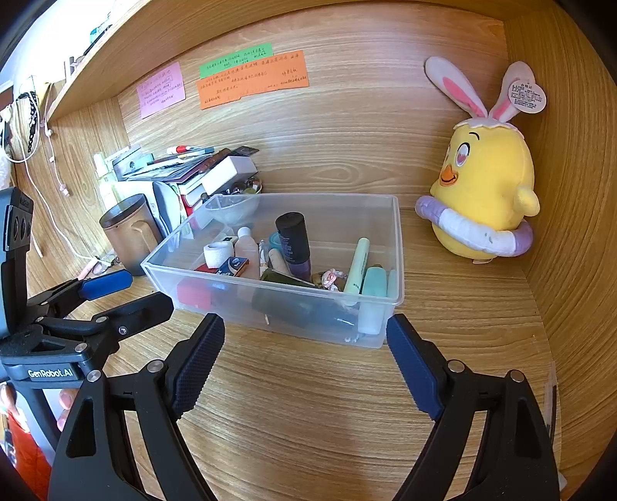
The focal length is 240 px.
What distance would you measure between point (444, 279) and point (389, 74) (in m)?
0.290

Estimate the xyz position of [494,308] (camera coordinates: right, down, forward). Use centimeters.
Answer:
(20.8, 5.8, 19.5)

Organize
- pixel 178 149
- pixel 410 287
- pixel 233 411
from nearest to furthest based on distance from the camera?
pixel 233 411
pixel 410 287
pixel 178 149

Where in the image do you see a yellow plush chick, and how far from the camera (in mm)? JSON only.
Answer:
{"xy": [482, 193], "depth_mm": 185}

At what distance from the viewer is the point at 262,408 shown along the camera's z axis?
16.6 cm

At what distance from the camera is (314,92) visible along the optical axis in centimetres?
30.0

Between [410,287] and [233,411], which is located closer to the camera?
[233,411]

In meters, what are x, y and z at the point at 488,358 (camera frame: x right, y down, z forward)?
(0.171, 0.096, 0.157)

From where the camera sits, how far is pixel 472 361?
161 mm

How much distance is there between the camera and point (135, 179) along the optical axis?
0.327m

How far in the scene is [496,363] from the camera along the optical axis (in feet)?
0.492

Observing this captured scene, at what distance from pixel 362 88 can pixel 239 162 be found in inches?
8.92

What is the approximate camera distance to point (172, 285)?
225 mm

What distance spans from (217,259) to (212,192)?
15.5cm

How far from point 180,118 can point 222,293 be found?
39.7cm

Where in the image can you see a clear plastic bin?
[397, 247]

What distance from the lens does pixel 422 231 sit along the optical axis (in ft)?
1.052

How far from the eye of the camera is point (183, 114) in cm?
36.8

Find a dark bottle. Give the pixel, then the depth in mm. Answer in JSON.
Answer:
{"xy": [295, 241], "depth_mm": 211}

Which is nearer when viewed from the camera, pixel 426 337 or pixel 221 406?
pixel 221 406
